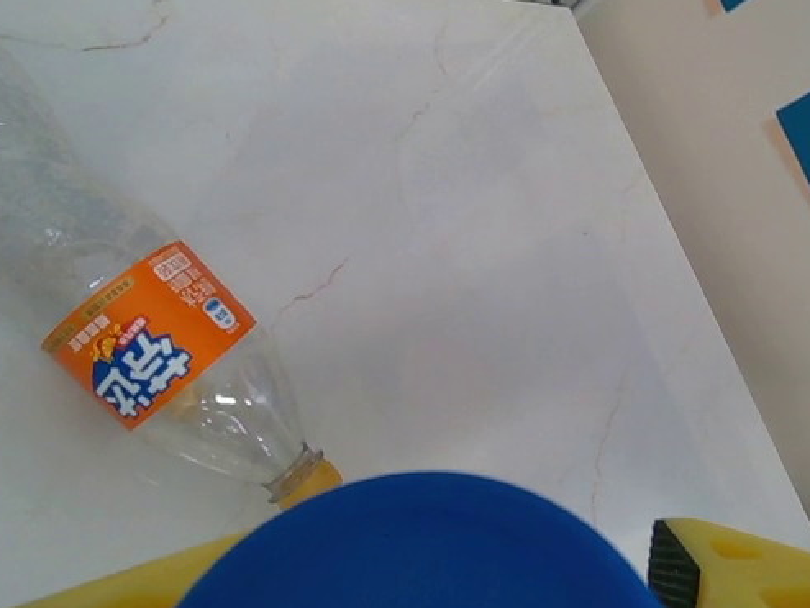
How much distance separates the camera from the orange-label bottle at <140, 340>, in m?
I'd estimate 0.248 metres.
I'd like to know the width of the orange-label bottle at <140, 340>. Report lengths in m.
Just about 0.065 metres.
